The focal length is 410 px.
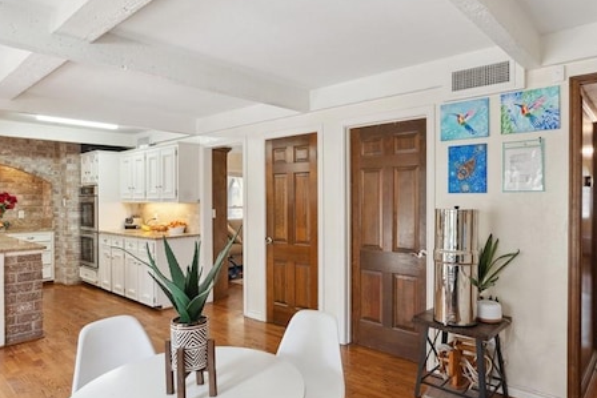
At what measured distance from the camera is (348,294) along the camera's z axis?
12.5 ft

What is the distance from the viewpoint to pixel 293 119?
4252mm

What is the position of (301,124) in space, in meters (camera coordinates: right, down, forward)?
(0.04, -0.75, 4.17)

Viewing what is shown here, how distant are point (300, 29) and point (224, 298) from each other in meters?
4.14

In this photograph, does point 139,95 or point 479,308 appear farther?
point 139,95

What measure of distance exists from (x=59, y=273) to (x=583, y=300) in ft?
23.7

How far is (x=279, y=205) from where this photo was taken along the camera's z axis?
4.49 m

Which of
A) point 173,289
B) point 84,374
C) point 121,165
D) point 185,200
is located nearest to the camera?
point 173,289

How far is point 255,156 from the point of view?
4705 millimetres

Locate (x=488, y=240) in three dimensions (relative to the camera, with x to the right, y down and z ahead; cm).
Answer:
(131, 28, 278)

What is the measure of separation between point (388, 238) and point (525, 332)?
1.25 metres

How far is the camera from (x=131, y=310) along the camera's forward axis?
5.30 meters

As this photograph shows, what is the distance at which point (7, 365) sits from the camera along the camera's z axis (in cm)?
357

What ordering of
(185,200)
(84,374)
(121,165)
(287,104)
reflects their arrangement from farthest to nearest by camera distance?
(121,165)
(185,200)
(287,104)
(84,374)

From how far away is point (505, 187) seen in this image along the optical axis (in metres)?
2.80

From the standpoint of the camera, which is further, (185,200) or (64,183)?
(64,183)

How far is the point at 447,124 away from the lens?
3.07m

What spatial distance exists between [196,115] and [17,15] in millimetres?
2929

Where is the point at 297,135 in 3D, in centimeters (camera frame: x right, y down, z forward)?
(0, -65, 424)

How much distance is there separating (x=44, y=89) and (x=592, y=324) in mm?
5297

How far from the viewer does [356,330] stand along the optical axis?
3820mm

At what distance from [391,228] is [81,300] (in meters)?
4.57

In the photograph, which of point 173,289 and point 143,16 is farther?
point 143,16
